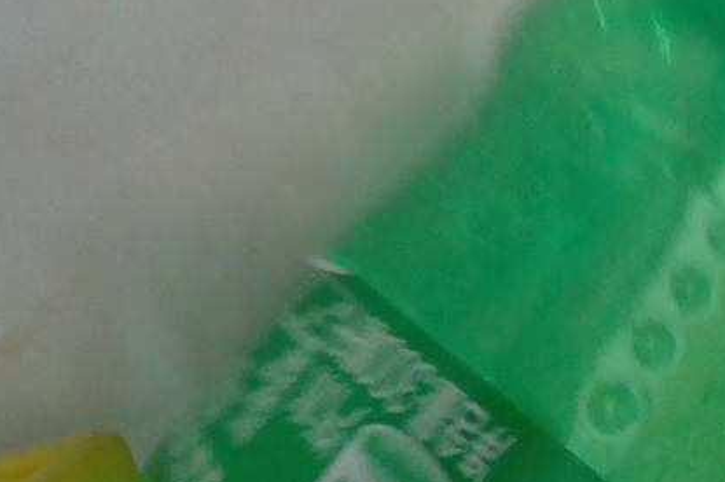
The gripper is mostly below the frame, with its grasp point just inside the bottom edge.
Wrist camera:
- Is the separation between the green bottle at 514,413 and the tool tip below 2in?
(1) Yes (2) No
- 1
